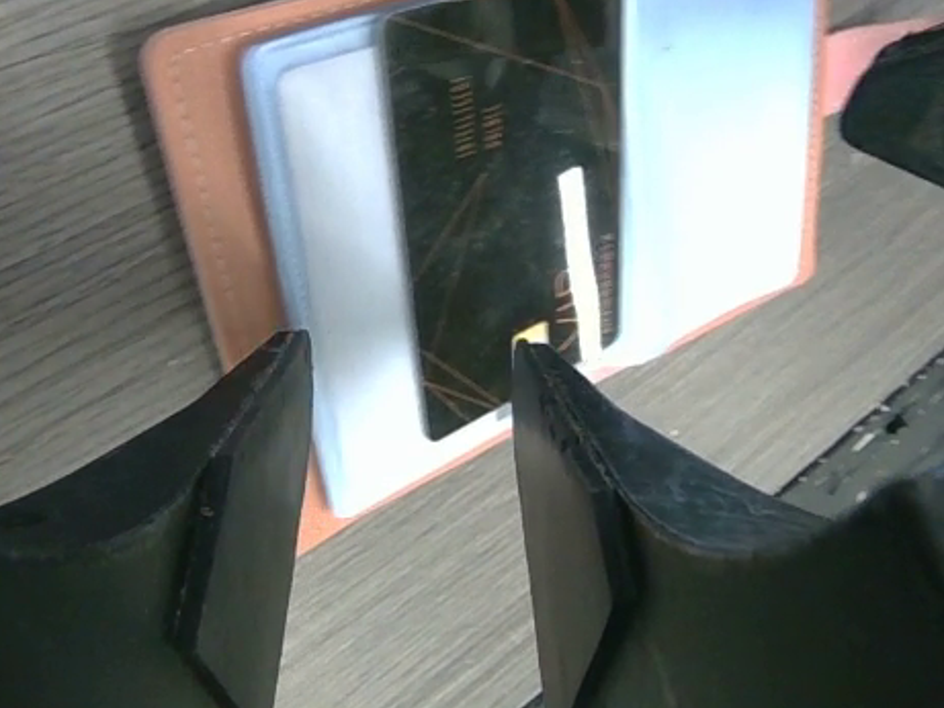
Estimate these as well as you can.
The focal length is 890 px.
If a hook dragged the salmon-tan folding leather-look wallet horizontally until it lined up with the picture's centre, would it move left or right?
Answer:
right
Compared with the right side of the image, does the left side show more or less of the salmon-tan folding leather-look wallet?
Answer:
more
